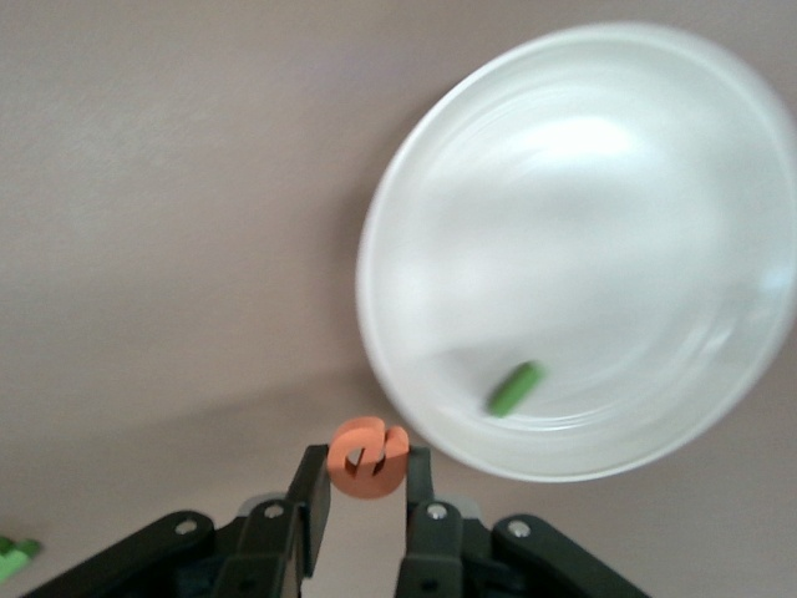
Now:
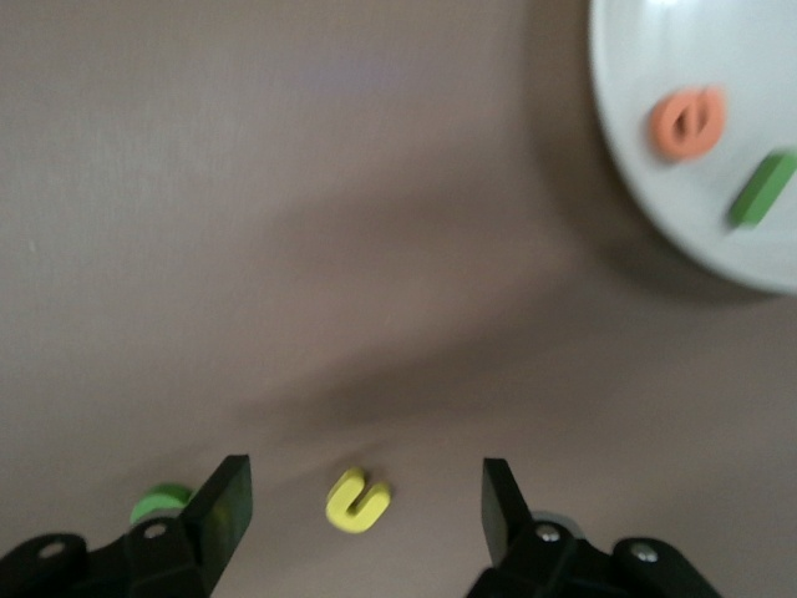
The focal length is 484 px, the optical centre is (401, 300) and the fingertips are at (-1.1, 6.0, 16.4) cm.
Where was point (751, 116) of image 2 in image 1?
[512, 334]
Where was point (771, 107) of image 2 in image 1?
[529, 330]
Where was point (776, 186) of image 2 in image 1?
[521, 389]
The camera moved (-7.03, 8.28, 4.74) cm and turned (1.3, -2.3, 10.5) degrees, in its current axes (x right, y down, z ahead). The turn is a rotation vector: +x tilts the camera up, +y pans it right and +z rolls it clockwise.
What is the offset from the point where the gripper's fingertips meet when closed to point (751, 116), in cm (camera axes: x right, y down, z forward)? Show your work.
Match in image 1: (512, 334)
Lens distortion: small
With the camera's turn undone = (512, 334) rotated by (-1.3, 2.3, -10.5) degrees = (538, 323)
Shift in x = 538 - 751 = -213 px
Pixels from centre = 538 - 401 = 137 px
Depth = (focal length * move right - pixels from centre * move ahead) / shift = (484 * (-7.03) - 137 * 4.74) / (-213) = (-3402.52 - 649.38) / (-213) = -4051.9 / (-213) = 19.0 cm
Right of the camera: about 13.9 cm
Down from the camera: about -7.3 cm
Offset = (right, down, depth) - fingertips = (13.9, -7.3, 19.0) - (-1.1, 6.0, 16.4) = (15.0, -13.3, 2.6) cm
Between the fingers? no
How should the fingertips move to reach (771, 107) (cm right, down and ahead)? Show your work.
Match in image 1: (529, 330)
Lens distortion: small
With the camera's turn undone = (529, 330) rotated by (-1.3, 2.3, -10.5) degrees = (554, 315)
Shift in x = 554 - 771 = -217 px
Pixels from centre = 554 - 401 = 153 px
Depth = (focal length * move right - pixels from centre * move ahead) / shift = (484 * (-7.03) - 153 * 4.74) / (-217) = (-3402.52 - 725.22) / (-217) = -4127.74 / (-217) = 19.0 cm
Right of the camera: about 14.7 cm
Down from the camera: about -7.7 cm
Offset = (right, down, depth) - fingertips = (14.7, -7.7, 19.0) - (-1.1, 6.0, 16.4) = (15.8, -13.7, 2.6) cm
Between the fingers? no
